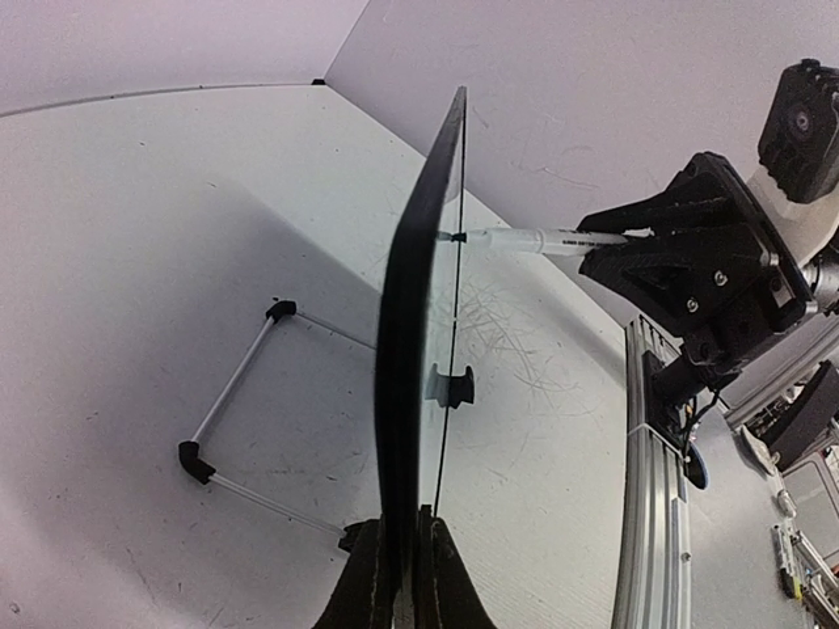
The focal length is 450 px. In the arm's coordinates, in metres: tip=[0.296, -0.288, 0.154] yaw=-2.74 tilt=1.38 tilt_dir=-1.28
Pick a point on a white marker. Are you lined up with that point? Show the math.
White marker: at (531, 241)
Going straight down, the gripper lands at: (256, 621)
Offset right in the picture ≈ 0.031 m
Offset up in the picture ≈ 0.101 m
Picture right, in the arm's axes = (cos(yaw), sin(yaw)) = (cos(-2.74), sin(-2.74)) = (-0.920, -0.391)
Picture up, in the arm's axes = (-sin(yaw), cos(yaw)) = (0.391, -0.920)
Move = offset right × picture right + offset up × picture up = 0.031 × (-0.920, -0.391) + 0.101 × (0.391, -0.920) = (0.011, -0.105) m
New position = tip + move = (0.296, -0.288) + (0.011, -0.105) = (0.307, -0.393) m
Distance to move = √(0.011² + (-0.105)²) = 0.106 m
Lined up (within 0.02 m)? 0.106 ≥ 0.02, so no
